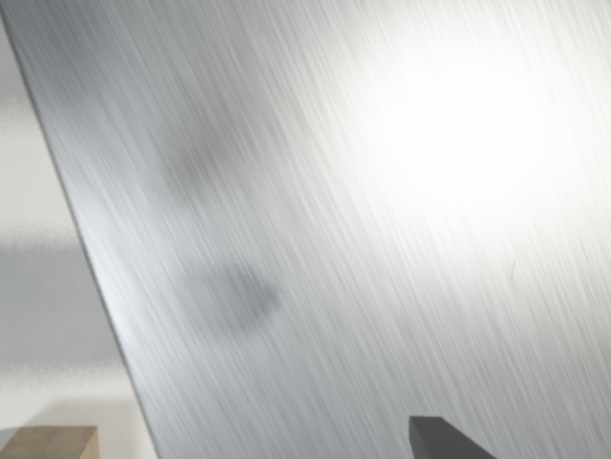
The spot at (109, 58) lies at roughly 179 millimetres from the camera.
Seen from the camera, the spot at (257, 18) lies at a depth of 179 millimetres.
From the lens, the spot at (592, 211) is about 199 millimetres away.
